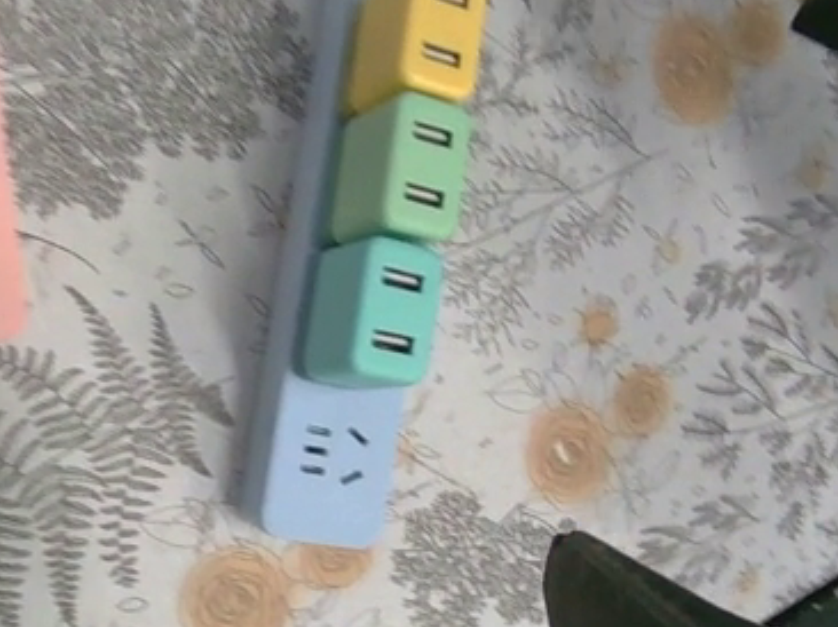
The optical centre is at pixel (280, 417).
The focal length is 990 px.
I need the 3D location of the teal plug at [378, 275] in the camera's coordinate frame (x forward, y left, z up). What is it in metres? (0.276, -0.028, 0.040)
